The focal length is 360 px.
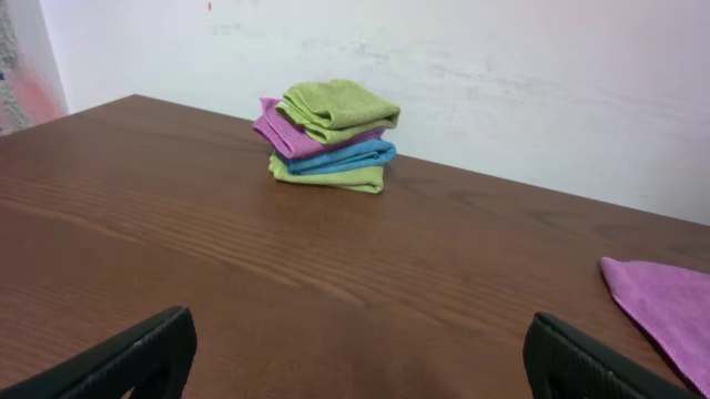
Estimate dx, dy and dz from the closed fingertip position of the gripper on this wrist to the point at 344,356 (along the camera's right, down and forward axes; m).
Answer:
(-0.010, 0.087, 0.183)

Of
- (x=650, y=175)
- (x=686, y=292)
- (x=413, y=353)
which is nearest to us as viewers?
(x=413, y=353)

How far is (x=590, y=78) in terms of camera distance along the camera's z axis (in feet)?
1.771

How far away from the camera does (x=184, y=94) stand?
27.53 inches

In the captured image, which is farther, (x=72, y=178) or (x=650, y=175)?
(x=650, y=175)

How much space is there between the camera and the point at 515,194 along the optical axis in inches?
22.21

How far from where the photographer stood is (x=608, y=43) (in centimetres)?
51.6

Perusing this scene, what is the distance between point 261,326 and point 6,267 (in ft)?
0.724

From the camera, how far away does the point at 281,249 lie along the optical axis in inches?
14.58

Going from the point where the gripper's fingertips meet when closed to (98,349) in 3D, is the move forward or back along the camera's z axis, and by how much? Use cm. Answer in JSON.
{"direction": "back", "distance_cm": 2.7}

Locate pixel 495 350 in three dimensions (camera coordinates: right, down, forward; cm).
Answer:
(11.6, 12.8, 30.4)

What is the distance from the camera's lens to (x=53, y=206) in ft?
1.220

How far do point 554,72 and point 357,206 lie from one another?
37.2cm

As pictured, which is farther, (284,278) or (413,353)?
(284,278)

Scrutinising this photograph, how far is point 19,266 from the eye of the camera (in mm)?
301

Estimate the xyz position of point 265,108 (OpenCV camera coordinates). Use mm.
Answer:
(-122, -121, 473)

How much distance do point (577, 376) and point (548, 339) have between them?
1.1cm

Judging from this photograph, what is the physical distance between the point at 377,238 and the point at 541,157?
364 millimetres

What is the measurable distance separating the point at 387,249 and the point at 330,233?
6.7cm

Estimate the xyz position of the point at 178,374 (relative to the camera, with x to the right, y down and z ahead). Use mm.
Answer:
(-45, 43, 88)

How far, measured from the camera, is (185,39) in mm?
650

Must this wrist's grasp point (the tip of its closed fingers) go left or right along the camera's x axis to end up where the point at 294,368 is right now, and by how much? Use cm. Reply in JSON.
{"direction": "left", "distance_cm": 4.6}

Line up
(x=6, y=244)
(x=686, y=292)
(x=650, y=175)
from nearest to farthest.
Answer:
(x=6, y=244), (x=686, y=292), (x=650, y=175)

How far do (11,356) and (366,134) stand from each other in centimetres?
40.5

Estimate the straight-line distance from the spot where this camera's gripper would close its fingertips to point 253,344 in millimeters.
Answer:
210

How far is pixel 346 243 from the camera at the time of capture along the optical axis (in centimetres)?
39.6

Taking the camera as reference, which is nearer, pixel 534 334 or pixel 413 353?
pixel 534 334
